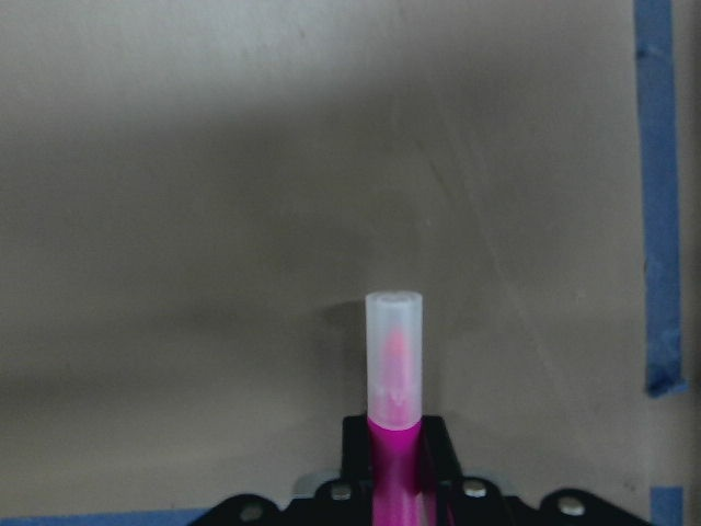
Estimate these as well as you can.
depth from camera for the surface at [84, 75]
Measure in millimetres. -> 153
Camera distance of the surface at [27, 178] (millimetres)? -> 160
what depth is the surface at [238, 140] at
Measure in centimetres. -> 15.3
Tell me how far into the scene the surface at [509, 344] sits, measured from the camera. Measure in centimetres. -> 15.6
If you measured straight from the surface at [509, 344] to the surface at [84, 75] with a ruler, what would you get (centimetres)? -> 15.3
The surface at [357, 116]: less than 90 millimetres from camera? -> No
